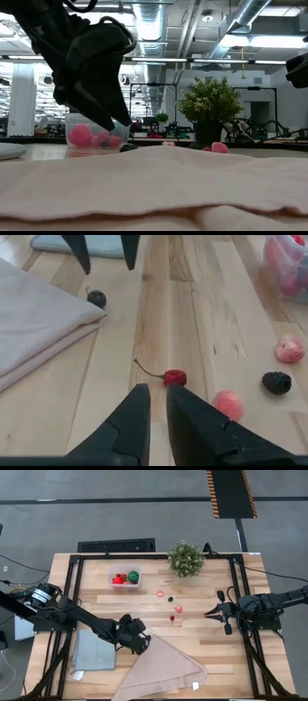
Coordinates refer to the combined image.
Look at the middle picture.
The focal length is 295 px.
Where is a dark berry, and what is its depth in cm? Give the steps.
Pixel: (275, 383)
Edge pixels: (276, 371), (276, 394)
Apparent size = 394 − 371 = 23 px
True size ≈ 2.3 cm
Depth = focal length × true size / apparent size = 295 × 2.3 / 23 = 29.5 cm
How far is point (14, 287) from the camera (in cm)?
40.0
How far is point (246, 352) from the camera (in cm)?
33.4
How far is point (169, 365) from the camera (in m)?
0.312
